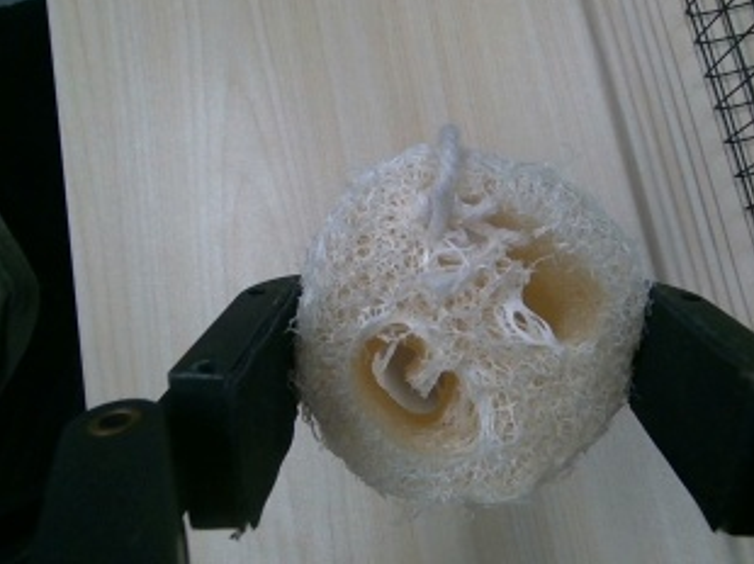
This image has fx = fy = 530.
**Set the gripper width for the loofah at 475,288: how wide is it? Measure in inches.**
2.0 inches.

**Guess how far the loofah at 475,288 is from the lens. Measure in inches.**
2.9 inches.

